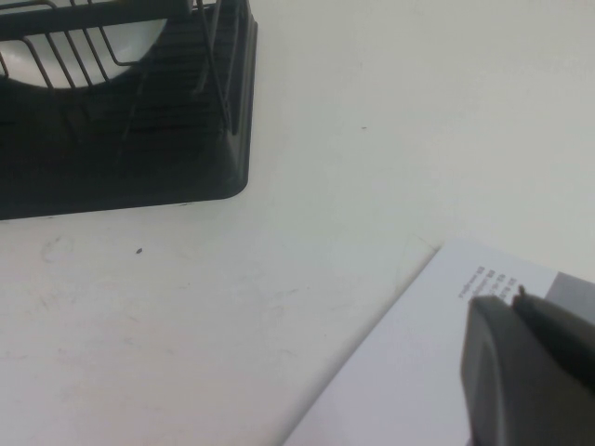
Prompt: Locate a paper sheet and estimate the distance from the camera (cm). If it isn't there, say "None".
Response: x=401, y=372, 25.3 cm

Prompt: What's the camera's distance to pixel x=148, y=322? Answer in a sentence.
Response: I'd say 29.6 cm.

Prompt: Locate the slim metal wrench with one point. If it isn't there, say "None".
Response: None

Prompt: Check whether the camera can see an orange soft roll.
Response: nope

